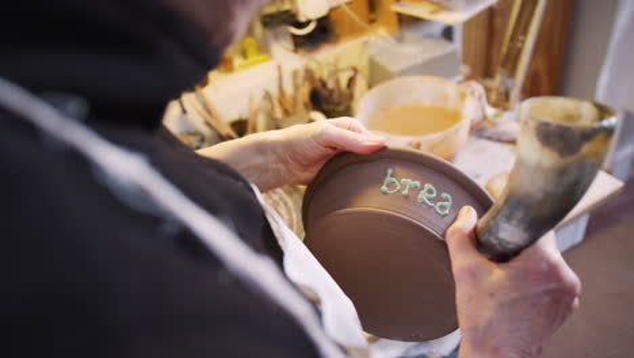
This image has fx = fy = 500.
In the real scene, the brown clay bowl at <390, 236> and the beige ceramic bowl at <421, 96> are separated by 14.5 inches, point to point.
The length of the beige ceramic bowl at <421, 96> is about 6.8 inches.
Width-wise, the brown clay bowl at <390, 236> comes in at 7.8 inches.
Comparing how far the brown clay bowl at <390, 236> and the beige ceramic bowl at <421, 96> are from the camera, the nearer is the brown clay bowl.
